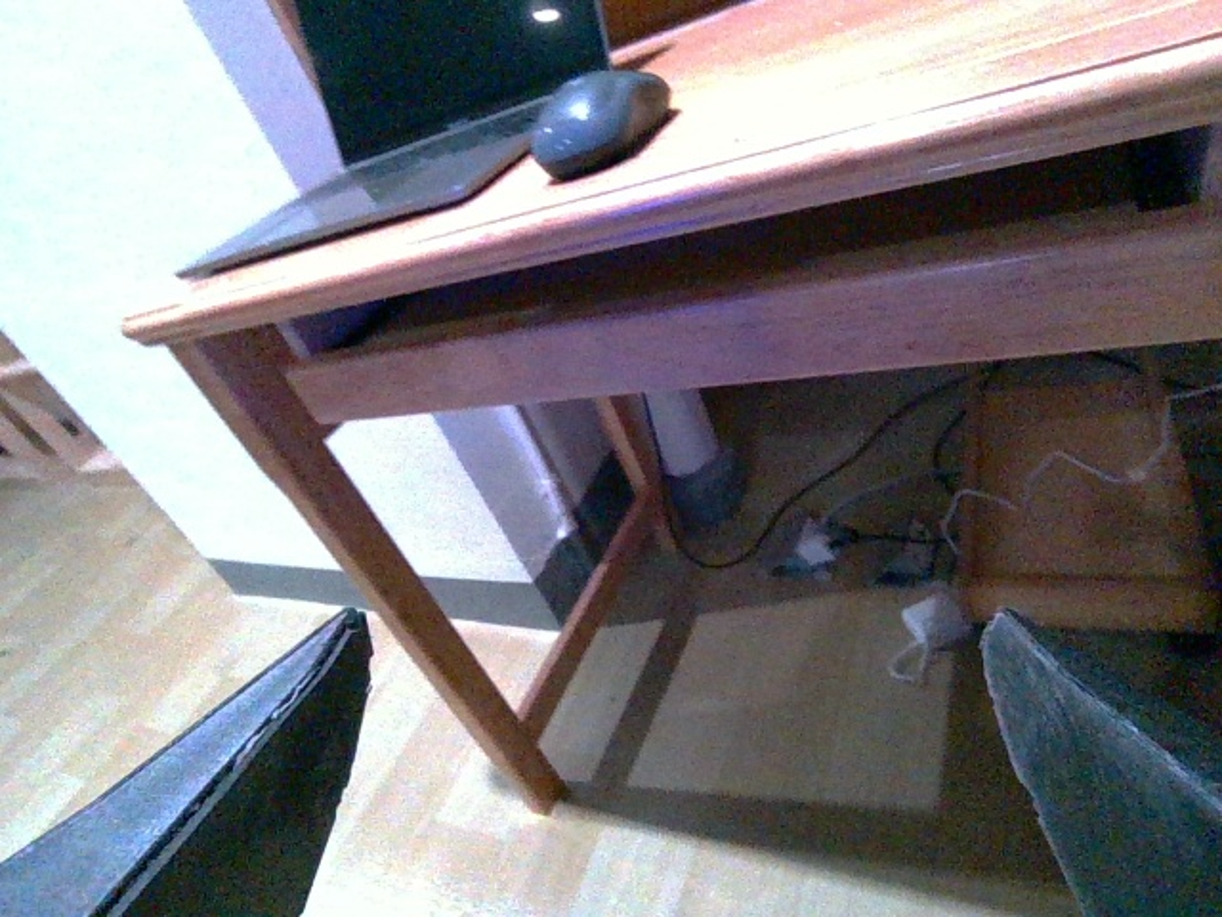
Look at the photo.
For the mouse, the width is 44 mm.
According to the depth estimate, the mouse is 357 mm from the camera.
